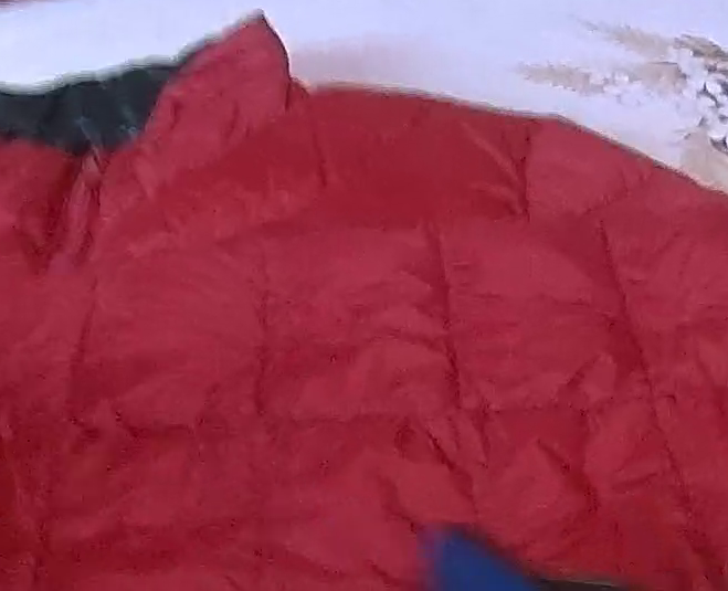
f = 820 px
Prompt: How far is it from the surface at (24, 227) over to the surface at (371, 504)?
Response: 17.8 centimeters

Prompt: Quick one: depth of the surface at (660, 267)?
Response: 25.4 centimeters

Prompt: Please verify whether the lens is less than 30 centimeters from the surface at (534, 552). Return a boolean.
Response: True

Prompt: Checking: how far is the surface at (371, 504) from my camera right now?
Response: 19.9 centimeters

